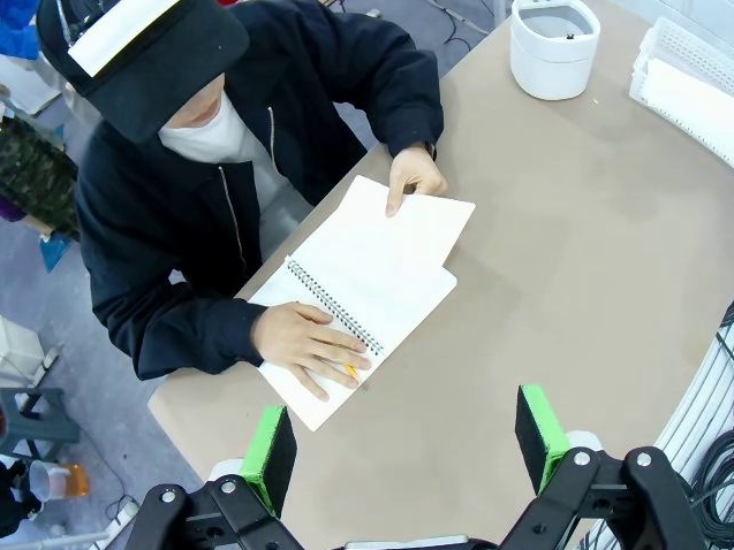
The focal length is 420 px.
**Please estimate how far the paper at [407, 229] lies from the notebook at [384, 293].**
It's about 9.2 cm.

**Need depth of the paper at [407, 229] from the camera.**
Roughly 55.5 cm.

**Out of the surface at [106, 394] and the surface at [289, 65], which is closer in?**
The surface at [289, 65], I think.

